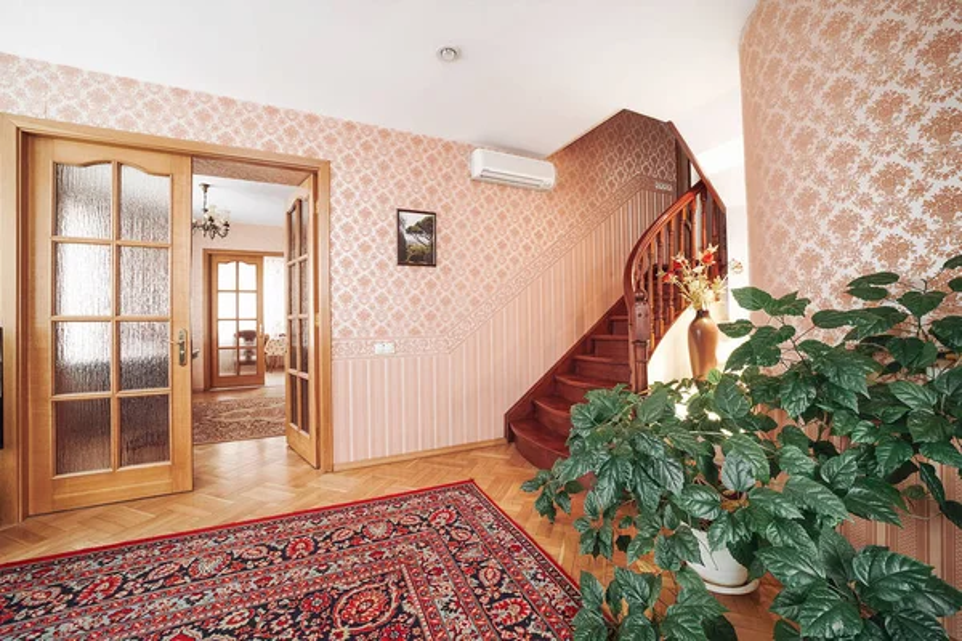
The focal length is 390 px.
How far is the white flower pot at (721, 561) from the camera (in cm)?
159.8
